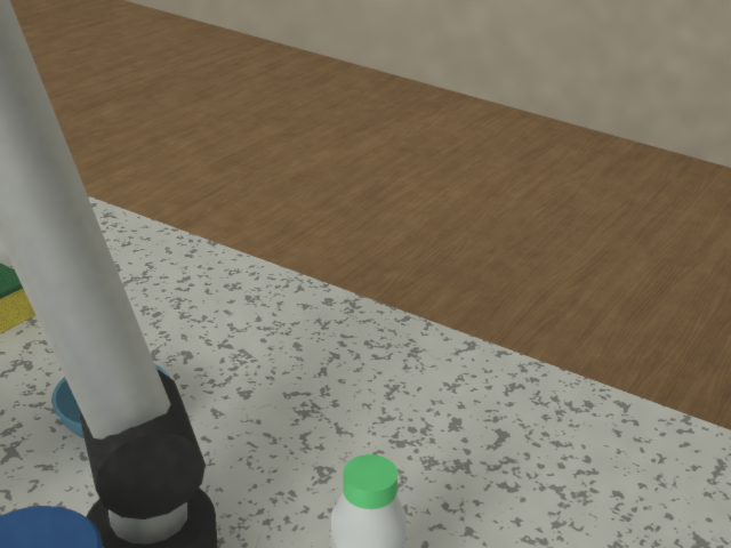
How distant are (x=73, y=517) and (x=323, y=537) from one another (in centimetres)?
19.8

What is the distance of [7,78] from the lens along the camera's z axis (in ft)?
1.420

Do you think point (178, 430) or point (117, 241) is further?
point (117, 241)

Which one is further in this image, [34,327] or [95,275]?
[34,327]

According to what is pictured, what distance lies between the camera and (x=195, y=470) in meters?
0.563

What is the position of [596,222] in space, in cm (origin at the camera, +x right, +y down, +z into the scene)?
(65.2, -14.6, 278.0)

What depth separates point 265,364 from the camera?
0.811 metres

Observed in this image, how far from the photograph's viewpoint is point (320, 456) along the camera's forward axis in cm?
71.5

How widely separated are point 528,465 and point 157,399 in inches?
11.50

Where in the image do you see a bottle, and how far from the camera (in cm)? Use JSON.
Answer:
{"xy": [369, 506], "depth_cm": 53.3}

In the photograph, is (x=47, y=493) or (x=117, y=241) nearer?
(x=47, y=493)

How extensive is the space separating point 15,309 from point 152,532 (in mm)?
332

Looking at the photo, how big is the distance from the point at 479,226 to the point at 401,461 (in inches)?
81.19

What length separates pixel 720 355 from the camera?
2.220m

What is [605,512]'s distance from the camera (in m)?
0.673

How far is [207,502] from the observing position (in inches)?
24.45

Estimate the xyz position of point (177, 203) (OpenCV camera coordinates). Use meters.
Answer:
(-0.535, -0.200, 2.808)

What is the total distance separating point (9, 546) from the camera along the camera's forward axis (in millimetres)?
478
